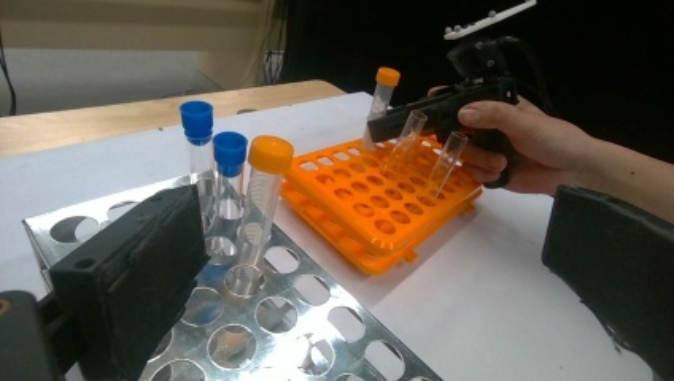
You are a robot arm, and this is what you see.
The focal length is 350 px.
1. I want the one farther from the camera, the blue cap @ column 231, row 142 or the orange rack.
the orange rack
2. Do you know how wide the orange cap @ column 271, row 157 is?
0.8in
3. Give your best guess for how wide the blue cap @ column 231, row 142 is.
0.6in
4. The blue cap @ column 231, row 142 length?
0.9in
